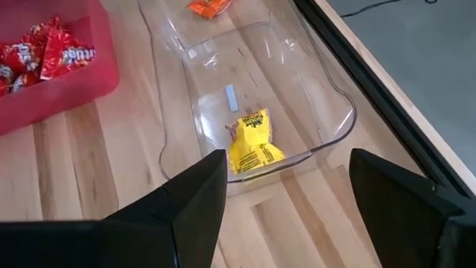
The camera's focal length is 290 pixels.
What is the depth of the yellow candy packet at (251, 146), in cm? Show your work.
True size ≈ 5.9 cm
Opposite edges: (241, 118), (259, 166)
Apparent size = √((259 − 241)² + (166 − 118)²) = 51 px
Depth = focal length × true size ÷ apparent size = 290 × 5.9 ÷ 51 = 33.5 cm
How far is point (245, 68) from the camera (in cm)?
39.5
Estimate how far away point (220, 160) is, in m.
0.092
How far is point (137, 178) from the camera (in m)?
0.340
